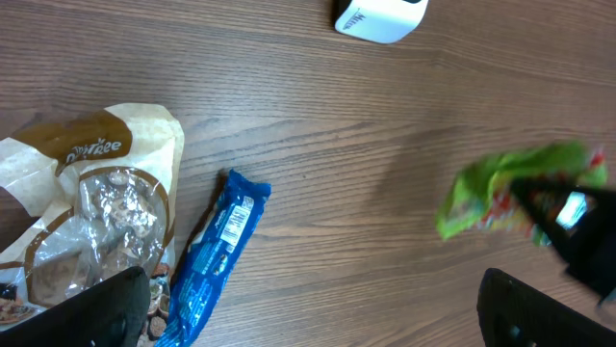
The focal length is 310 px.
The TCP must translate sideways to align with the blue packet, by 9 centimeters to the left.
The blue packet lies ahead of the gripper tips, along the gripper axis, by 16 centimeters.
